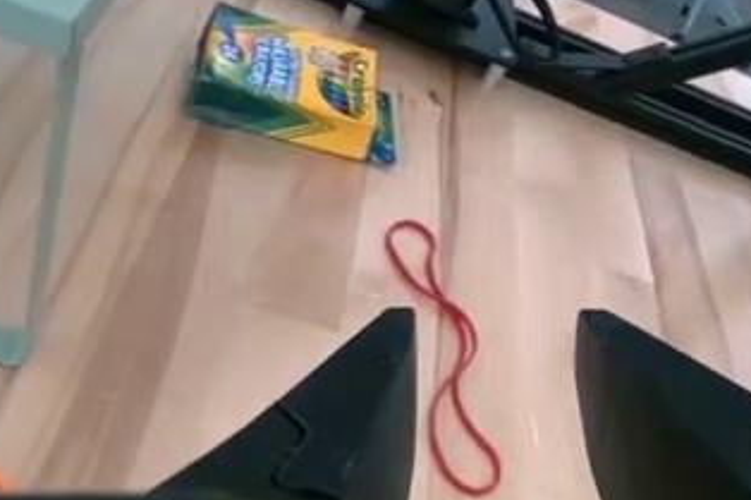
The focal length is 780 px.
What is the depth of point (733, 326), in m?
0.47
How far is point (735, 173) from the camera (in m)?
0.61
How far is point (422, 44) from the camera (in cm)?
54.5
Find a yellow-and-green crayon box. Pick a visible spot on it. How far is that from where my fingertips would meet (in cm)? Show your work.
Where the fingertips would meet: pixel (501, 350), depth: about 11.0 cm
Yellow-and-green crayon box: pixel (283, 77), depth: about 42.1 cm
Ahead = object depth - fingertip depth = 42.1 - 11.0 = 31.1 cm
Right of the fingertips: about -9.0 cm
Down from the fingertips: about -9.4 cm
Total distance = sqrt(ahead^2 + right^2 + down^2) = sqrt(31.1^2 + (-9.0)^2 + (-9.4)^2) = 33.7 cm
